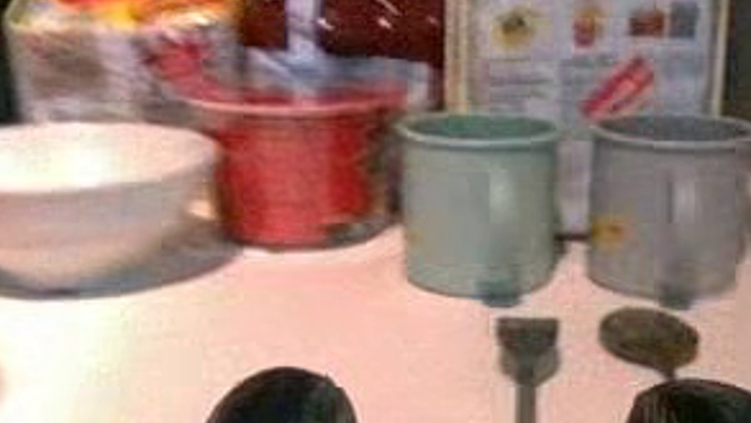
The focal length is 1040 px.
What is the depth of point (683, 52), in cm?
54.8
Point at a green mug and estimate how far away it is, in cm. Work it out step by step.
Pixel: (478, 173)
Opposite edges: (403, 207), (554, 207)
Span in the image = 554 − 403 = 151 px
Real span ≈ 7.4 cm
Distance = focal length × real span / span in the image = 1040 × 7.4 / 151 = 51.0 cm
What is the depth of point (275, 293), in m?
0.508
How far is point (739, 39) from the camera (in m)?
0.607
